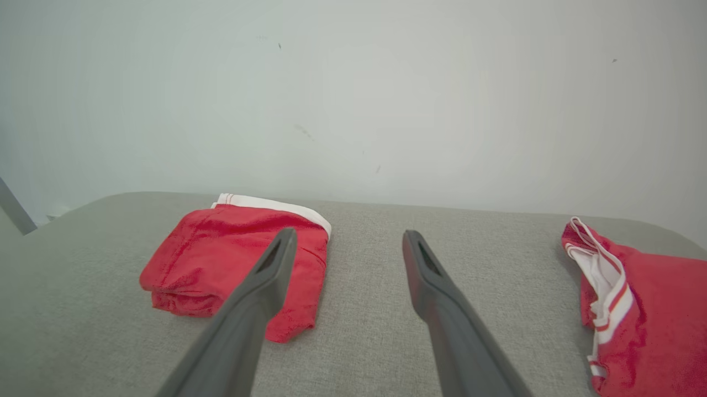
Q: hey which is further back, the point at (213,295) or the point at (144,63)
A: point at (144,63)
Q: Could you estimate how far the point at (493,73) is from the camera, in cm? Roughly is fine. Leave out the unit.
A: 44
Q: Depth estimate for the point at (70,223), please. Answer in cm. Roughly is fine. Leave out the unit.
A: 46
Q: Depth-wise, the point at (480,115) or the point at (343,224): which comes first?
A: point at (343,224)
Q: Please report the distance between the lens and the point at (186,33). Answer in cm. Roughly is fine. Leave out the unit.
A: 54
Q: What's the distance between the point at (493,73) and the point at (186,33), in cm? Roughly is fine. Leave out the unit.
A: 61
